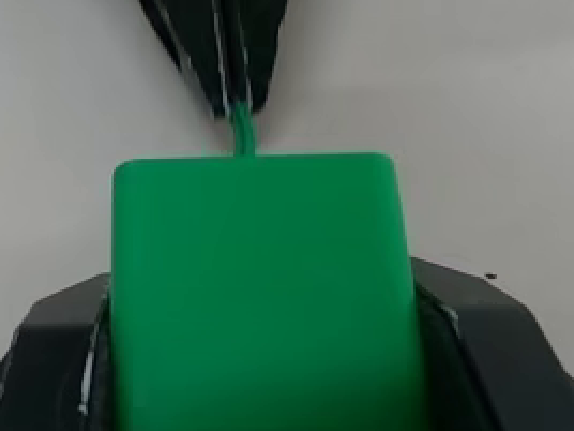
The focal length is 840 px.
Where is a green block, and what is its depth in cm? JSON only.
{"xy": [264, 331], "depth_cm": 7.5}
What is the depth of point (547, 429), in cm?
6.2
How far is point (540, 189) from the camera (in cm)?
10.9
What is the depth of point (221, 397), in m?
0.073
